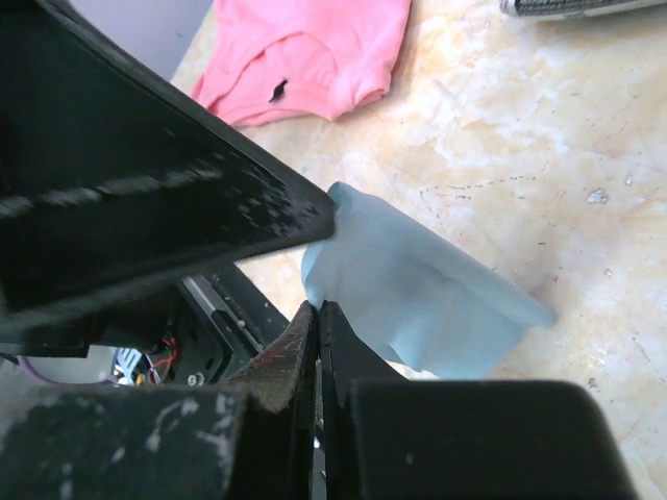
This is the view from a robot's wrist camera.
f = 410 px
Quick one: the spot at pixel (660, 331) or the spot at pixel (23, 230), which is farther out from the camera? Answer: the spot at pixel (660, 331)
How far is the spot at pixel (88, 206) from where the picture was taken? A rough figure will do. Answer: 0.09 m
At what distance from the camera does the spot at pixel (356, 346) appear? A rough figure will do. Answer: 0.10 m
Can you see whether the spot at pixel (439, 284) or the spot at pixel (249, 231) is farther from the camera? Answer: the spot at pixel (439, 284)
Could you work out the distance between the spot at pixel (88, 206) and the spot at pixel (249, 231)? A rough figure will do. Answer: 0.04 m
